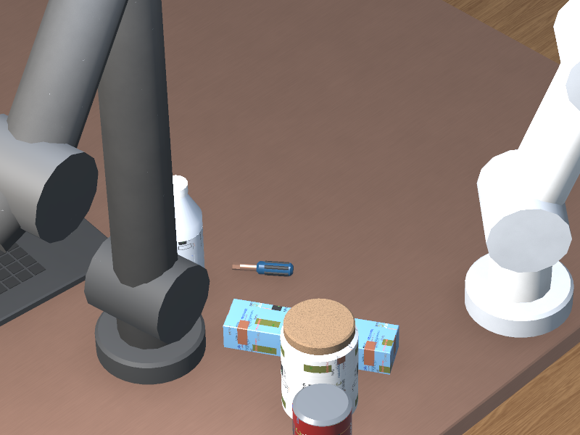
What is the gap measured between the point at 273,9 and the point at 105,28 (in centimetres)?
98.1

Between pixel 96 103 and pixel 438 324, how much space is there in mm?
615

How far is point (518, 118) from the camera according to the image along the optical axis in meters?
3.454

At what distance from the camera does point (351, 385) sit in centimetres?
300.6

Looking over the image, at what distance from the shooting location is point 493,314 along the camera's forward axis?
312.6cm

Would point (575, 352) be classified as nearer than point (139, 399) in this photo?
No

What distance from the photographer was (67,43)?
266.6 cm

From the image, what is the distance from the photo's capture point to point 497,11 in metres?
4.726

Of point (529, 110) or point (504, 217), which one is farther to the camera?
point (529, 110)

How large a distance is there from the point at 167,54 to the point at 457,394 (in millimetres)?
750

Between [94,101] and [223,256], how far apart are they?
35.9 cm

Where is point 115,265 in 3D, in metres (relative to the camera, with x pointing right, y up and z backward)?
(-0.201, -0.056, -3.023)

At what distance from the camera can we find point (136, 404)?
306.5 centimetres

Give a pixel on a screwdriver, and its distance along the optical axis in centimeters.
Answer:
[266,267], 321.8 centimeters

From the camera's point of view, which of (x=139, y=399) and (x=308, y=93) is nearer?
(x=139, y=399)

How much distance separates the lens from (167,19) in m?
3.628

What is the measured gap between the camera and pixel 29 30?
11.854 ft

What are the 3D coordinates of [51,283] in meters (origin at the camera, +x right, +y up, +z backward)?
(-0.292, -0.081, -3.206)
